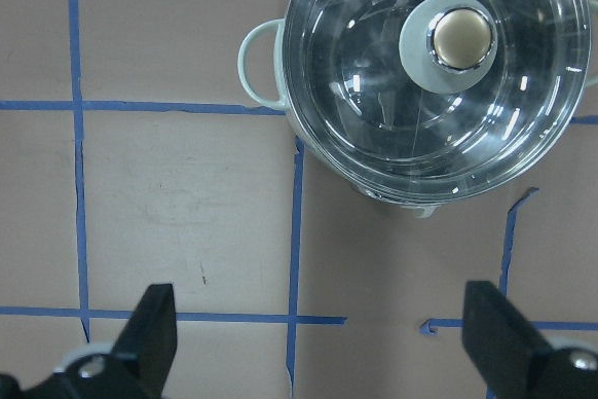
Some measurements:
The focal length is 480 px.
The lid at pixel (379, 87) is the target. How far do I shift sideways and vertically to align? 7.2 centimeters right / 6.1 centimeters up
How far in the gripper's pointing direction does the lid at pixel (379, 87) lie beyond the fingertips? 31.6 centimeters
